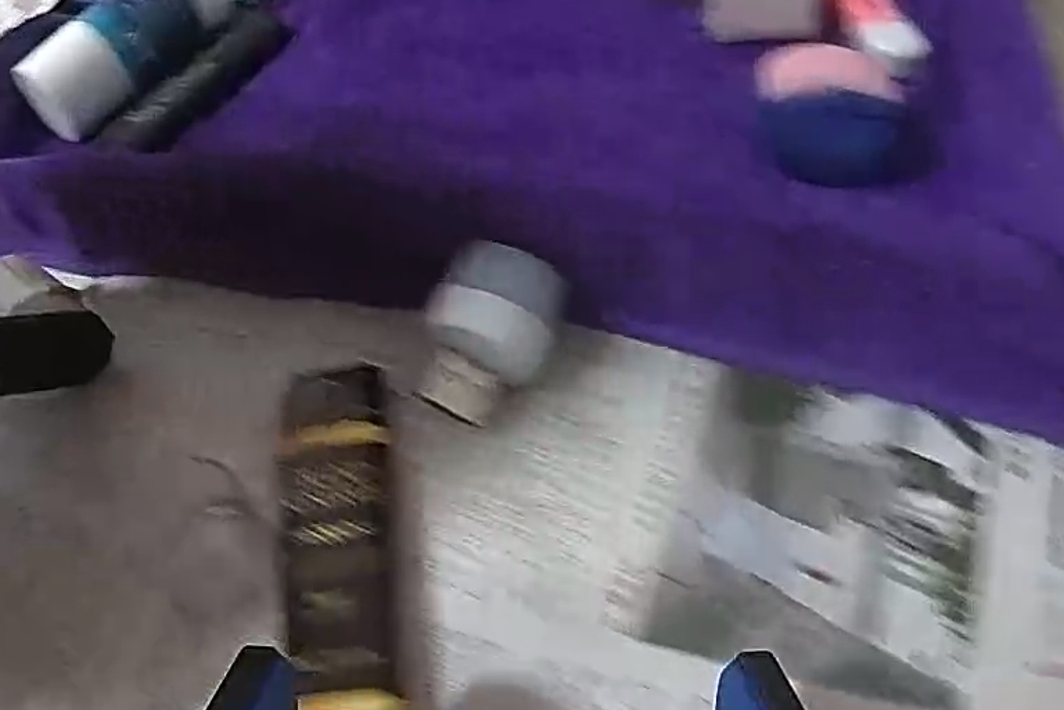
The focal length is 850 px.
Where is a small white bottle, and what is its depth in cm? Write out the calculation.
Location: (499, 323)
Endpoints: (459, 421), (516, 250)
Apparent size = √((516 - 459)² + (421 - 250)²) = 180 px
Actual size ≈ 3.6 cm
Depth = focal length × actual size / apparent size = 850 × 3.6 / 180 = 17.0 cm
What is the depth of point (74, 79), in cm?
23.5
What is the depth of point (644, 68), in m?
0.219
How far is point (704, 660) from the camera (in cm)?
14.2
